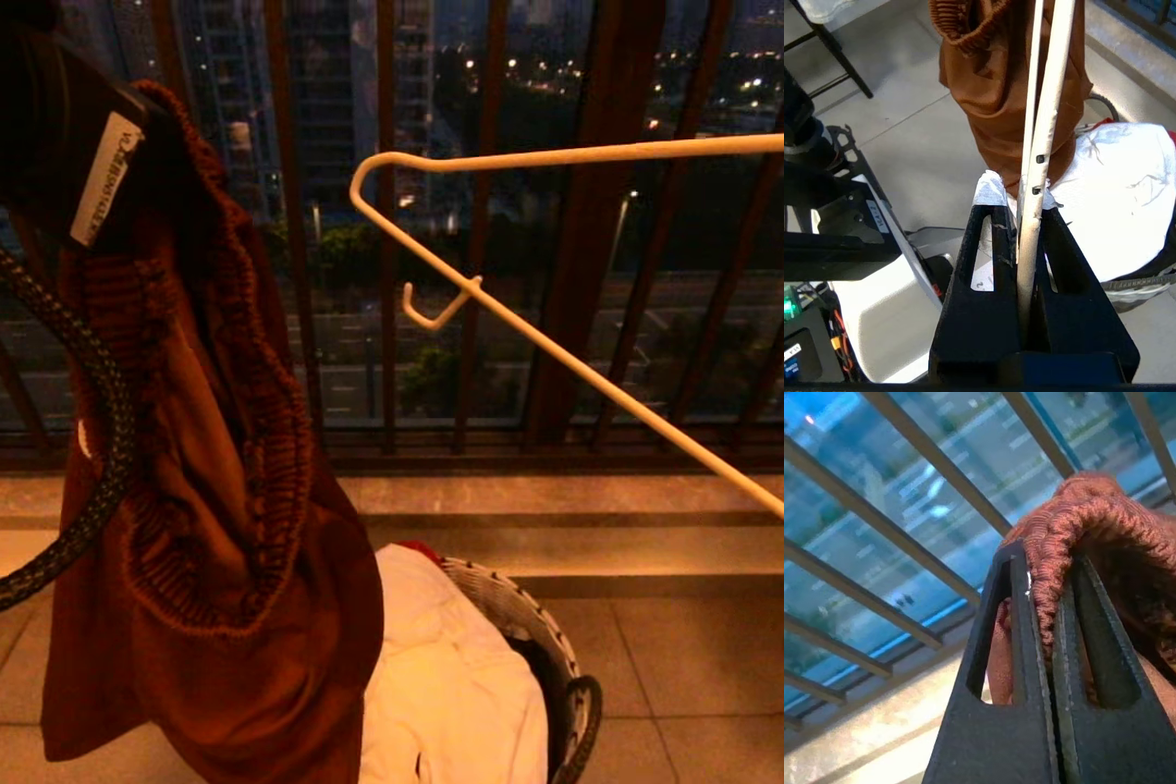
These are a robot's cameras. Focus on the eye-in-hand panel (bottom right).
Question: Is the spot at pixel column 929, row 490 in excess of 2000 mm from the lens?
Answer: Nope.

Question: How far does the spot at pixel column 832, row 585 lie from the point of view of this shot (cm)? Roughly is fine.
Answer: That's 79 cm.

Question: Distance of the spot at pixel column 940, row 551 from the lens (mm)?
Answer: Around 820 mm.

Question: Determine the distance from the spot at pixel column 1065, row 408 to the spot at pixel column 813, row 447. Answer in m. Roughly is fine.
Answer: Around 0.34 m.

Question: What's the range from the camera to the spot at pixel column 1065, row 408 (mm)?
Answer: Close to 679 mm.

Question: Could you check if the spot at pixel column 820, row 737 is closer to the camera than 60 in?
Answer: Yep.

